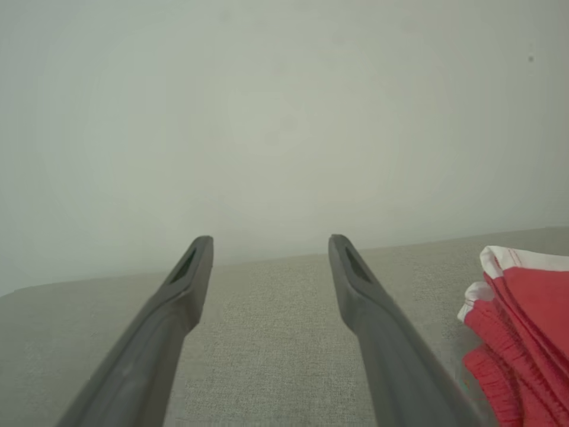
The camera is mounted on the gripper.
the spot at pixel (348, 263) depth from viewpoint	9 centimetres.
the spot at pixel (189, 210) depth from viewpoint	57 centimetres.
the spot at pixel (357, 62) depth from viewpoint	43 centimetres.
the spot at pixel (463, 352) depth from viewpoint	23 centimetres.
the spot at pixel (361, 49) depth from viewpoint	42 centimetres.
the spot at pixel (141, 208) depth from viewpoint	58 centimetres.
